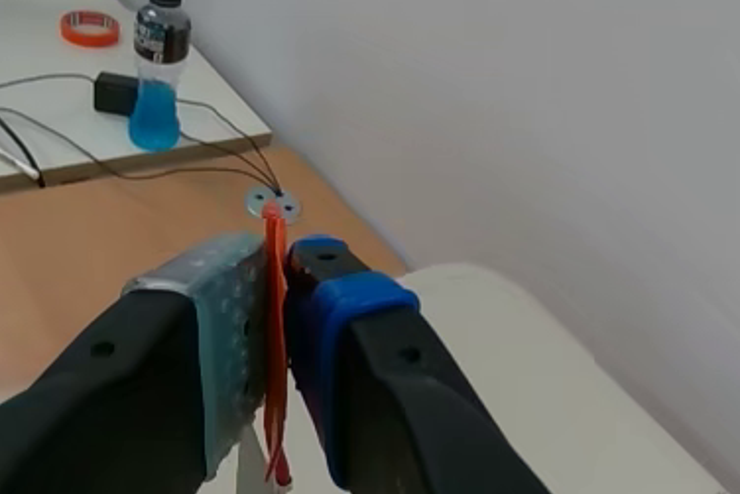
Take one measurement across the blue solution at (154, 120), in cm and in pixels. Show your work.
True size ≈ 9.3 cm
Edges: (154, 81), (154, 150)
Size in the image = 150 - 81 = 69 px
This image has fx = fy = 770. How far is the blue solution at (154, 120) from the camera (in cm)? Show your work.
Distance = focal length × true size / size in the image = 770 × 9.3 / 69 = 103.8 cm
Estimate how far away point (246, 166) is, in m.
1.078
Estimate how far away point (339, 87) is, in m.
1.024
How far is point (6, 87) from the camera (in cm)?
107.4
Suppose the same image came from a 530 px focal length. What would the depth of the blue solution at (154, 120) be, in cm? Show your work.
Distance = focal length × true size / size in the image = 530 × 9.3 / 69 = 71.4 cm
